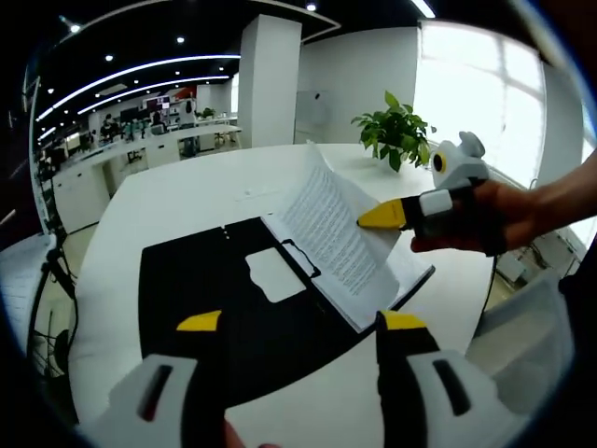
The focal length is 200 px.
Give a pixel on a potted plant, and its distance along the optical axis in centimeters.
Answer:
(397, 130), 73.5 centimeters

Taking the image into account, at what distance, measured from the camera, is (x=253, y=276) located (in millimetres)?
284

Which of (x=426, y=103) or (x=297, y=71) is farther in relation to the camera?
(x=297, y=71)

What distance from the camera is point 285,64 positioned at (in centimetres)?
220.0

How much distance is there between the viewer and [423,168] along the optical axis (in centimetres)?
107.6

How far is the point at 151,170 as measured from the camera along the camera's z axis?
743 millimetres

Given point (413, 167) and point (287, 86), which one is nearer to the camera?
point (413, 167)

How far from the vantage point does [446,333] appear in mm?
198

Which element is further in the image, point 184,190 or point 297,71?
point 297,71

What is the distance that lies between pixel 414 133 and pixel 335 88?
8.653 ft

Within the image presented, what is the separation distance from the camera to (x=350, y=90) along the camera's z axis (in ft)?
8.010

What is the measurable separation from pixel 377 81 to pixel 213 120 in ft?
13.062

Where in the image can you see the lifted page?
[331, 230]

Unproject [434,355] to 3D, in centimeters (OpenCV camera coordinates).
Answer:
(5.5, 5.4, 5.3)

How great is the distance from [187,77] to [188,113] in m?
3.223

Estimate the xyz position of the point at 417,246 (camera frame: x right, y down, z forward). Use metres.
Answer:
(0.132, 0.026, 0.194)

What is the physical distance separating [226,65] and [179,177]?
6.882m

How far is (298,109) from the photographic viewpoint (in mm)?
3299

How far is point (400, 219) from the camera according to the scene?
17.6 centimetres
